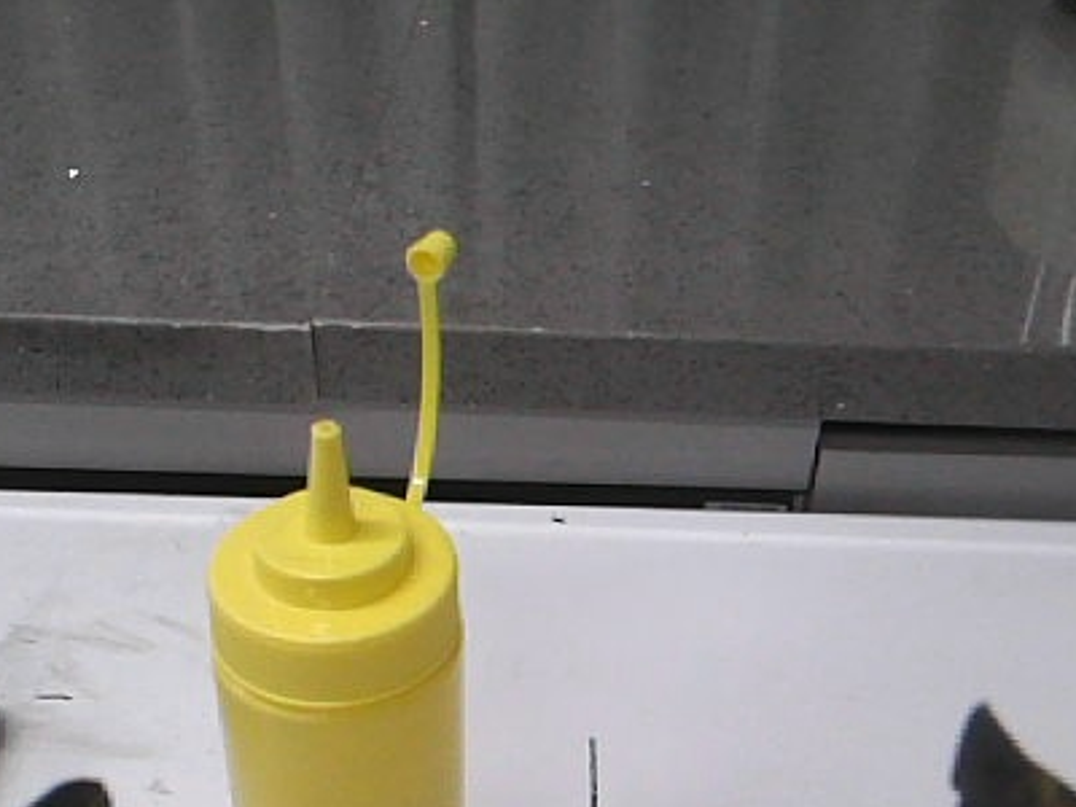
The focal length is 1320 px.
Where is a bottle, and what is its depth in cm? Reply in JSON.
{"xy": [337, 579], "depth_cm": 30.0}
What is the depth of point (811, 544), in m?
0.594
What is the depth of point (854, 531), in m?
0.601
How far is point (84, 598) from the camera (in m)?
0.552
